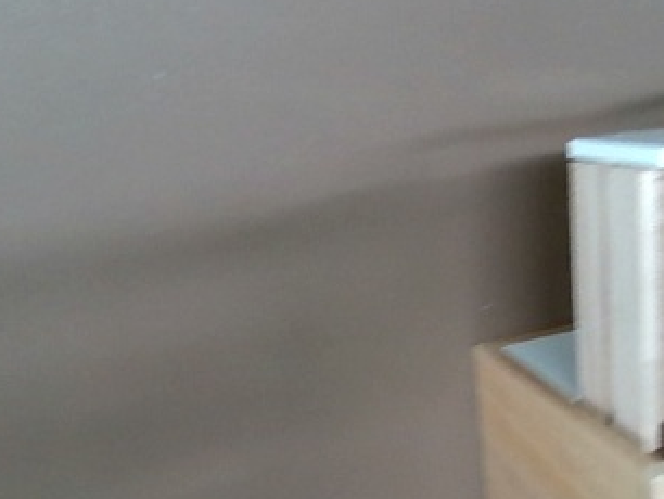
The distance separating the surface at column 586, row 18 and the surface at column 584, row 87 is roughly 1.7 inches.
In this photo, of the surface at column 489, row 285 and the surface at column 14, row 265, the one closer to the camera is the surface at column 14, row 265.
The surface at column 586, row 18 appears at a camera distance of 21.4 inches.
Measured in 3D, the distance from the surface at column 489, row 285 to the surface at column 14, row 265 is 11.8 inches.
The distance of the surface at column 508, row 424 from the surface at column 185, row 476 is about 8.3 inches.
